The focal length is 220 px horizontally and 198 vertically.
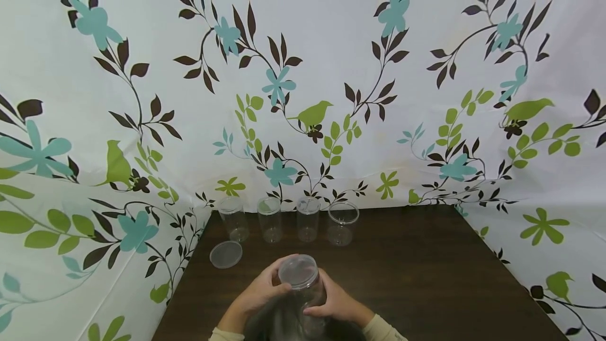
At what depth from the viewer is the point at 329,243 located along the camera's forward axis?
782mm

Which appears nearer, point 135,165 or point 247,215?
point 135,165

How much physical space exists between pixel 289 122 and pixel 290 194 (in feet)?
1.012

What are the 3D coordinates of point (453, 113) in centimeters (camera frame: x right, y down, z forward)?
(38.9, -16.7, 56.9)

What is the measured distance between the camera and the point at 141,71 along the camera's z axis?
42.2 centimetres

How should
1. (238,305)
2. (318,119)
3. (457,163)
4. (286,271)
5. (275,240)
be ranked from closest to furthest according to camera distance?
(238,305), (286,271), (318,119), (457,163), (275,240)

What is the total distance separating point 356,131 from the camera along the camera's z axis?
59.7cm

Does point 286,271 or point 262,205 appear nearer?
point 286,271

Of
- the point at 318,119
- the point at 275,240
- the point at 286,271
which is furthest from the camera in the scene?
the point at 275,240

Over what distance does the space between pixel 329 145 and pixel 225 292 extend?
57.0 centimetres

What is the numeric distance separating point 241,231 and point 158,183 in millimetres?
371

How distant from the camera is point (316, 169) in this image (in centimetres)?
67.4

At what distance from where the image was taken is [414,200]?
859 millimetres

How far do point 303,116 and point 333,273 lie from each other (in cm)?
53.7

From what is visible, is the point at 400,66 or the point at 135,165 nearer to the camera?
the point at 135,165

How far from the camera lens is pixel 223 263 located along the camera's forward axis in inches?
27.12

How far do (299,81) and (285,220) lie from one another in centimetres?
49.4

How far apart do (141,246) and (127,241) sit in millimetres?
47

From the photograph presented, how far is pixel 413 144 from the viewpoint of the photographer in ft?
2.124

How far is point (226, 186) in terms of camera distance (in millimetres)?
753

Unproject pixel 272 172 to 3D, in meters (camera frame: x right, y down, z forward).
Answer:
(-0.106, 0.007, 0.684)

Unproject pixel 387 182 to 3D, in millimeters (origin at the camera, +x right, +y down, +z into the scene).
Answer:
(287, 45, 767)

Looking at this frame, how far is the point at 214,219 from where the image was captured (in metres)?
0.829
